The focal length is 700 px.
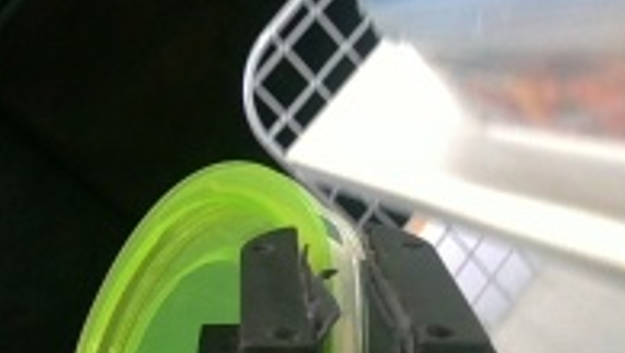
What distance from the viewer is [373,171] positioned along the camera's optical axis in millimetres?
306

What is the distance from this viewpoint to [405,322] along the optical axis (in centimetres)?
8.5

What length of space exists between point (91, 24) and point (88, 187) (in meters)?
0.275

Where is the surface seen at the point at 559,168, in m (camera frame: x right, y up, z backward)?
(0.078, 0.002, -0.226)

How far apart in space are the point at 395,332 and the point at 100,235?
1208 millimetres

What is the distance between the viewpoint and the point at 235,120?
1.315 m

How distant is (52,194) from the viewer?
3.849ft

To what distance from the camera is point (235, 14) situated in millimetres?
1277

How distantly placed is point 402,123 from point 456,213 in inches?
3.09

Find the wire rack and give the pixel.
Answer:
(315, 56)

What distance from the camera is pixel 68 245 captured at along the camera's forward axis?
119.6 centimetres

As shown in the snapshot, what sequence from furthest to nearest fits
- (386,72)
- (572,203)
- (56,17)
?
1. (56,17)
2. (386,72)
3. (572,203)

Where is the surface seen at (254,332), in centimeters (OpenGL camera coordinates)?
(-0.7, -1.9, -8.4)

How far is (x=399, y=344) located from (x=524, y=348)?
37.1 centimetres

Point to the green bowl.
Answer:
(155, 344)

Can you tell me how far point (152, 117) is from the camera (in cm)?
123.8

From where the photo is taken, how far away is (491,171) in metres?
0.249

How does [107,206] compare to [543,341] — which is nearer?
[543,341]

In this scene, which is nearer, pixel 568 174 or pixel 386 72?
pixel 568 174
